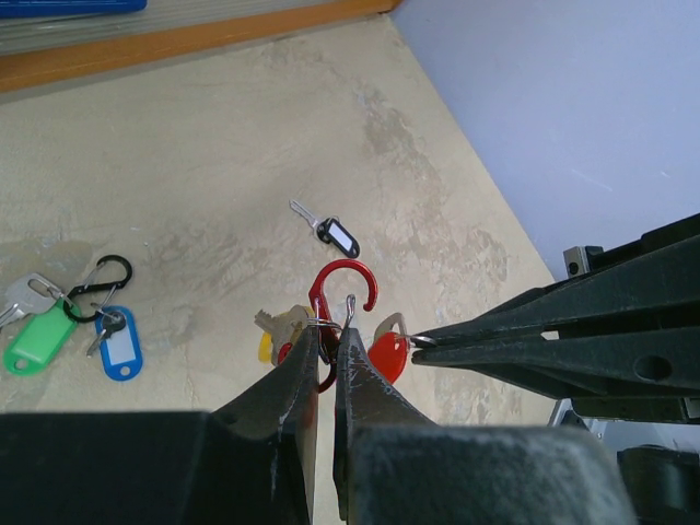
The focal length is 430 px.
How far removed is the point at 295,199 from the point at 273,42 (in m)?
0.176

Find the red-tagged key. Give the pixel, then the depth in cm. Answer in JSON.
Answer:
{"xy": [389, 356], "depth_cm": 16.8}

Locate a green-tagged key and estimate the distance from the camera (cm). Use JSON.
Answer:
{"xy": [38, 338], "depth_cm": 24.7}

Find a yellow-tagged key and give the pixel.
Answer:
(273, 334)

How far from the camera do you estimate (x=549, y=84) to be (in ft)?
1.761

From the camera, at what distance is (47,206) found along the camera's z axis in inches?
10.72

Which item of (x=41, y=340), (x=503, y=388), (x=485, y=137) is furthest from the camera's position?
(x=485, y=137)

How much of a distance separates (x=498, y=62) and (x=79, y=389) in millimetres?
579

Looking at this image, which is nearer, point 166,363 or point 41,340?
point 41,340

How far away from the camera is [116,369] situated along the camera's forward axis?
10.53 inches

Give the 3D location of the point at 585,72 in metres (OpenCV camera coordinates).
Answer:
(0.278, -0.233, 0.508)

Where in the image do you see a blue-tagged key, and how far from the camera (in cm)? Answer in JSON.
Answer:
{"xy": [115, 341], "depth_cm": 27.1}

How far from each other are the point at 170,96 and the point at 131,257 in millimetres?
143

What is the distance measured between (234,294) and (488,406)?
1.005 ft

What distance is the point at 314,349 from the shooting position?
118 mm

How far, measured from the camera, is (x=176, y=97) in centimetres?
35.0

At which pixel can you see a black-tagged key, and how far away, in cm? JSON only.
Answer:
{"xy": [333, 235], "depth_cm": 39.5}

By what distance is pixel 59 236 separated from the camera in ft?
0.890

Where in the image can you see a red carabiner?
[343, 287]

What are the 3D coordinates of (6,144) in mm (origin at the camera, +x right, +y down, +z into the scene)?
(-223, -77, 268)

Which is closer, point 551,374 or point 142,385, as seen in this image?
point 551,374

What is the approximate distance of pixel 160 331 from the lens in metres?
0.291

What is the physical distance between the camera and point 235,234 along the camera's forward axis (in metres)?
0.346
